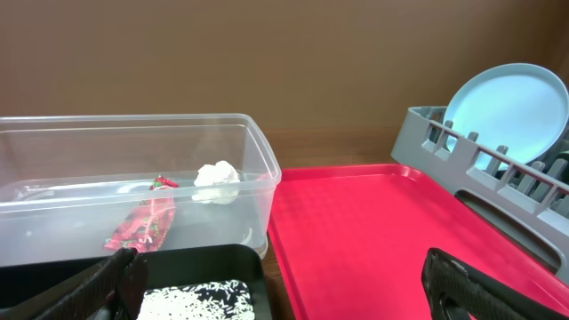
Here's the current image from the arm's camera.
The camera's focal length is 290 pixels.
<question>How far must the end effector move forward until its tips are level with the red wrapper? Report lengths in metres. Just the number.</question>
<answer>0.129</answer>
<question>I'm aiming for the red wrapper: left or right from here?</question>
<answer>left</answer>
